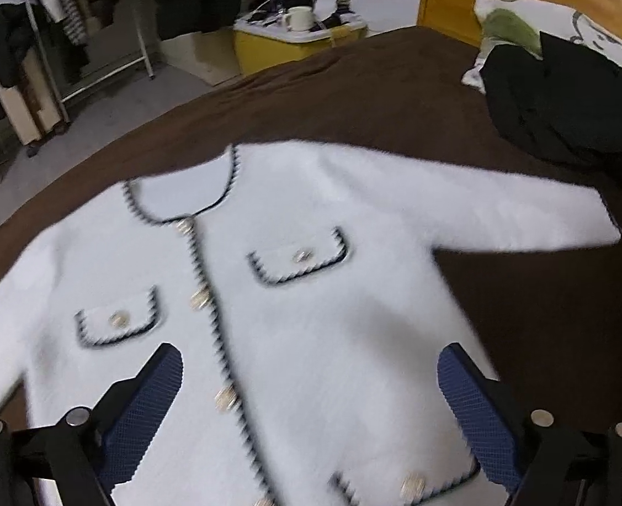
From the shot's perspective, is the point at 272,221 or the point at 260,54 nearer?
the point at 272,221

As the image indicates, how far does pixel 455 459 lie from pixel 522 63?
815 millimetres

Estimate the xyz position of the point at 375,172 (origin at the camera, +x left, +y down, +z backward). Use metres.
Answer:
(-0.092, -0.114, -0.468)

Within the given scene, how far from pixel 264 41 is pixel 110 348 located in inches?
52.49

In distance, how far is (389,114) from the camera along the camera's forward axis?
58.6cm

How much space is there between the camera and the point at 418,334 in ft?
1.106

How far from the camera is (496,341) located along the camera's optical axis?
0.332 m

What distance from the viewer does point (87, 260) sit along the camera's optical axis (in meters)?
0.376

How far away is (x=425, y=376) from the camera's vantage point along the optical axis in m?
0.311

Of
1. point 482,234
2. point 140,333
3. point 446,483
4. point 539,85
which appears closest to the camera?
point 446,483

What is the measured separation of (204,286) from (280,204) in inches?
5.77

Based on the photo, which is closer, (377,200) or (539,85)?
(377,200)

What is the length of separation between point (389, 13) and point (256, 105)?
981 millimetres

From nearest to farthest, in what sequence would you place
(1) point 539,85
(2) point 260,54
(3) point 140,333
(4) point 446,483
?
1. (4) point 446,483
2. (3) point 140,333
3. (1) point 539,85
4. (2) point 260,54

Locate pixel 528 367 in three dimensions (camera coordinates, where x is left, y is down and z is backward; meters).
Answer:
(-0.245, 0.127, -0.311)

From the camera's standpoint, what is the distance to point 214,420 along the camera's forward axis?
287 mm

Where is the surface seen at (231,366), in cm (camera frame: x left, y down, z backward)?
(7.9, 11.2, -31.9)

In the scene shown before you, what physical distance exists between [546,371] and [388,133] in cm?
44.0

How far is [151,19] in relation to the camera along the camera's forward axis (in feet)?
4.964

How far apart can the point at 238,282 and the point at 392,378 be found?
0.640 feet

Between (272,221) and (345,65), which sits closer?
(272,221)

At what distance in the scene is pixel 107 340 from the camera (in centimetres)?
32.4

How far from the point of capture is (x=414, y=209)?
43.8 cm
